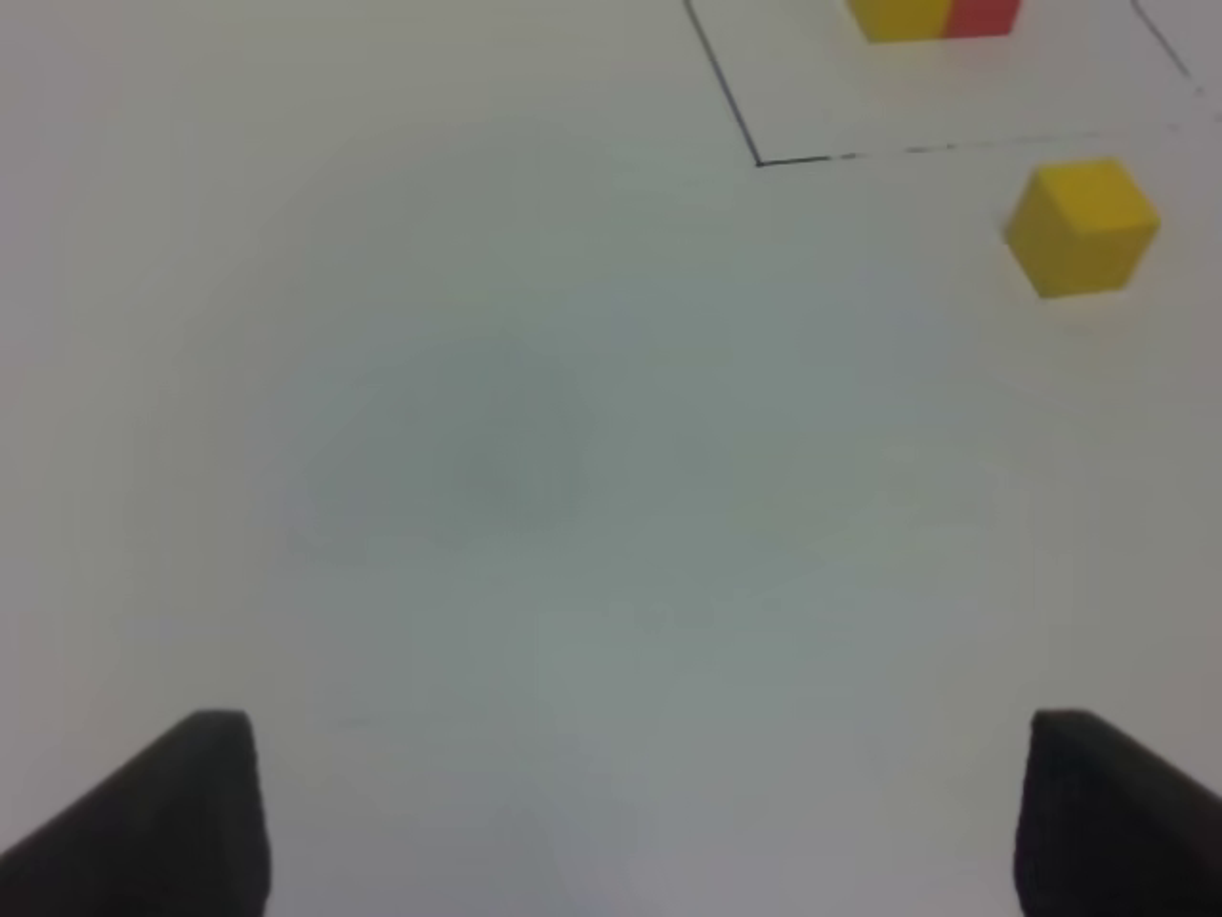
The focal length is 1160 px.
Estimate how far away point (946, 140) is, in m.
0.55
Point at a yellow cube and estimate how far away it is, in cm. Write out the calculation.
Position in the image: (1081, 228)
Edge pixels: (1074, 163), (1090, 294)
Size in pixels = sqrt((1090 - 1074)^2 + (294 - 163)^2) = 132 px
Real size ≈ 5.5 cm
Depth = focal length * real size / size in pixels = 1160 * 5.5 / 132 = 48.3 cm
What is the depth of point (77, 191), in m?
0.52
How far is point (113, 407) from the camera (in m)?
0.45
